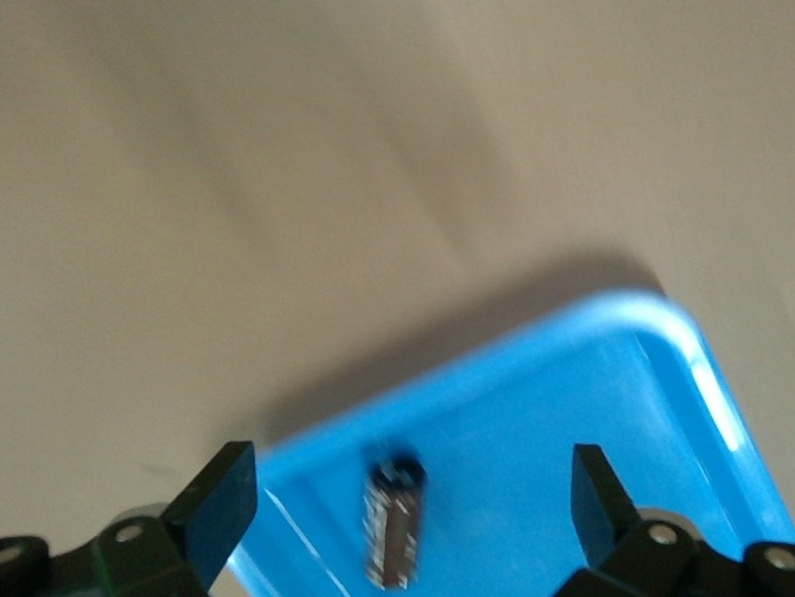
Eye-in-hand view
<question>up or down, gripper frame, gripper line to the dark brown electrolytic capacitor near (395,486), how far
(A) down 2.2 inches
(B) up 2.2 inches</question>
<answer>(A) down 2.2 inches</answer>
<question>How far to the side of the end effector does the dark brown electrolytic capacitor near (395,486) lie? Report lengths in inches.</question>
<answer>left 0.6 inches</answer>
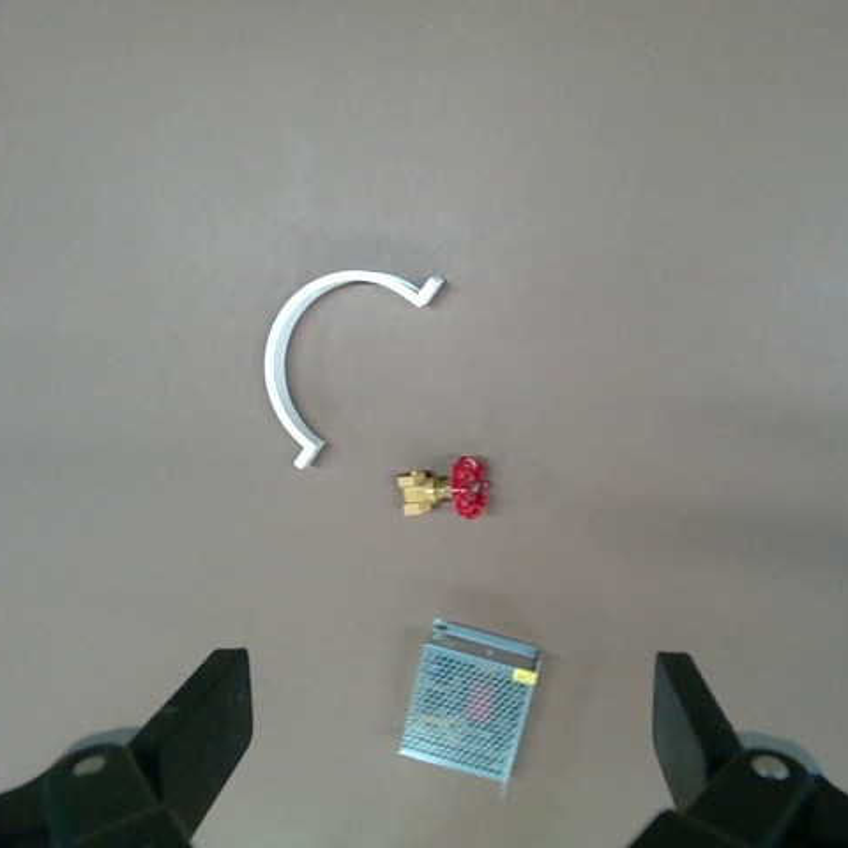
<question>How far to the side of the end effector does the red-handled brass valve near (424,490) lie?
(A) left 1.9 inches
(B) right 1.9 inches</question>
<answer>(A) left 1.9 inches</answer>
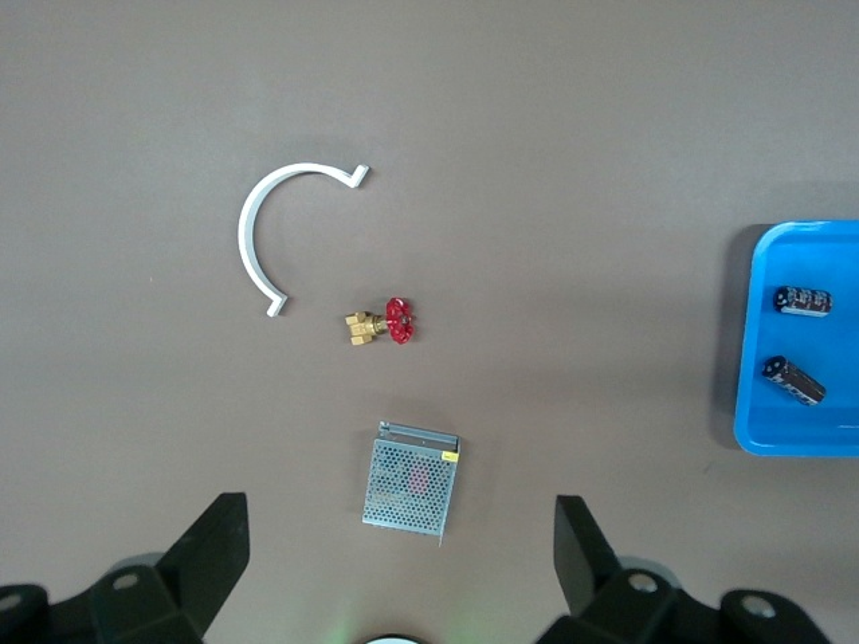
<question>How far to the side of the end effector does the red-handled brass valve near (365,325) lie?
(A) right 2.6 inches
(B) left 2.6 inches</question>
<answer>(B) left 2.6 inches</answer>
